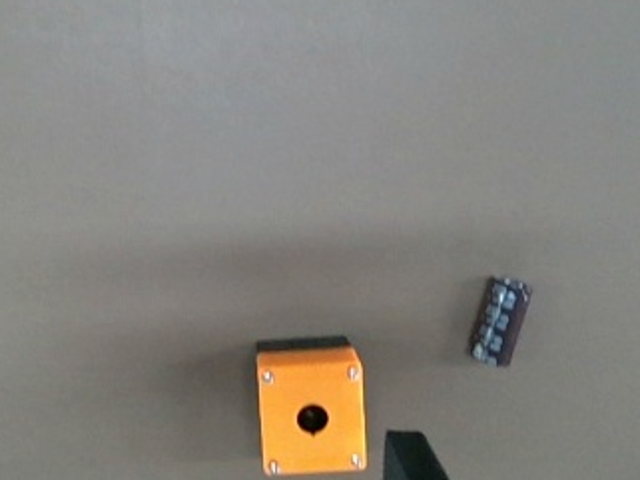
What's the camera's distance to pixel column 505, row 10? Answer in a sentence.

I'd estimate 0.571m.

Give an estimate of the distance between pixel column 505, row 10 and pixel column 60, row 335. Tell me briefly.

0.412m

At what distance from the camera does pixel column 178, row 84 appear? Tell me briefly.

Estimated at 0.556m.

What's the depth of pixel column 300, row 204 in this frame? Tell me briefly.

0.582m or so.

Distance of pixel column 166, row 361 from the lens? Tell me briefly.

Depth: 0.593m.

